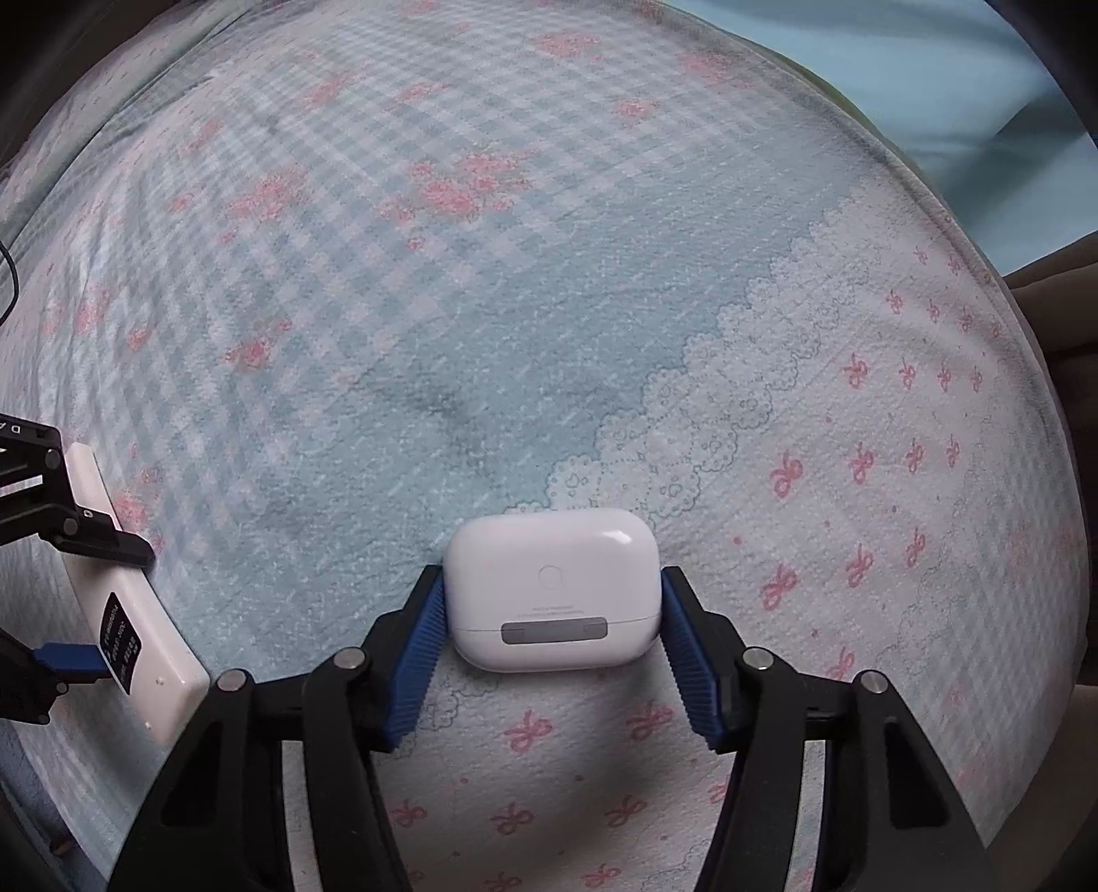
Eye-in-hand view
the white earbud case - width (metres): 0.06
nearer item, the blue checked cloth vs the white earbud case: white earbud case
